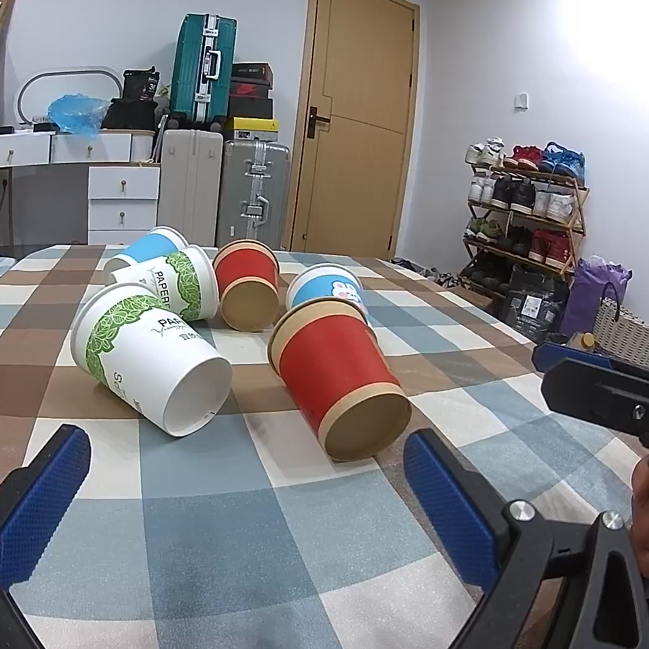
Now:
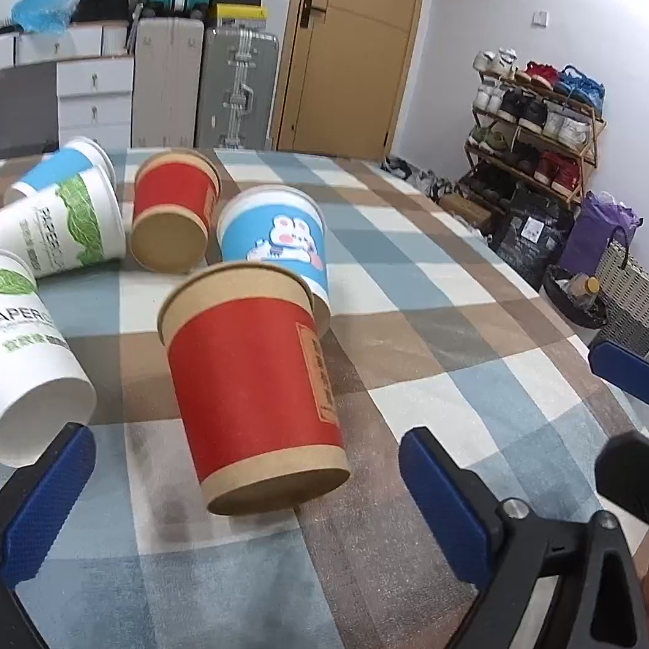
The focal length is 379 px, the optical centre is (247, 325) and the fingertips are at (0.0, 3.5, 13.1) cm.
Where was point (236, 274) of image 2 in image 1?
[324, 304]
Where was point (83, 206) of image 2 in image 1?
[188, 272]
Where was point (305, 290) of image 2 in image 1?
[364, 320]
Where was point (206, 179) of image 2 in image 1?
[272, 263]
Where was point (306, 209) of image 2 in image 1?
[351, 278]
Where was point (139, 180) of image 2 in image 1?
[217, 262]
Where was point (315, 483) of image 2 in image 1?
[386, 428]
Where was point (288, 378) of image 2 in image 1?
[368, 353]
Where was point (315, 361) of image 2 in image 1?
[380, 352]
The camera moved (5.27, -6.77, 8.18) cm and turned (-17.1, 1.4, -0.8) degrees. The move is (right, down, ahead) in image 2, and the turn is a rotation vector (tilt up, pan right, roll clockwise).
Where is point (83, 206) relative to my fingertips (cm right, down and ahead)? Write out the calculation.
Match in image 1: (188, 272)
Lens distortion: too large to triangulate
Depth by eye ≈ 23.1 cm
Right of the camera ≈ -11.1 cm
Down from the camera ≈ -8.1 cm
Offset = (right, down, depth) - fingertips = (-11.1, -8.1, 23.1) - (0.0, 3.5, 13.1) = (-11.1, -11.6, 10.0) cm
If I closed now, would that point be between the fingertips? no
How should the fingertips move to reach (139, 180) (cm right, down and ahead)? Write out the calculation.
Match in image 1: (217, 262)
Lens distortion: too large to triangulate
Depth by eye ≈ 28.0 cm
Right of the camera ≈ -8.7 cm
Down from the camera ≈ -11.6 cm
Offset = (right, down, depth) - fingertips = (-8.7, -11.6, 28.0) - (0.0, 3.5, 13.1) = (-8.7, -15.1, 14.9) cm
If I closed now, would that point be between the fingertips? no
